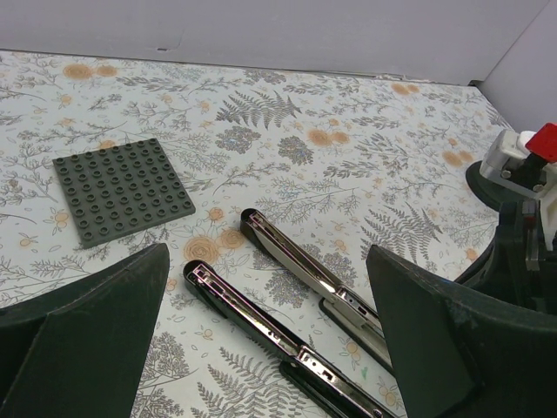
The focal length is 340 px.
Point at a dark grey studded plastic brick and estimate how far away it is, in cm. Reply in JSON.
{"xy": [123, 191], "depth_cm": 39.8}
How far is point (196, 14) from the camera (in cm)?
56.0
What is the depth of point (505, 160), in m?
0.22
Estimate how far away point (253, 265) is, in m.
0.40
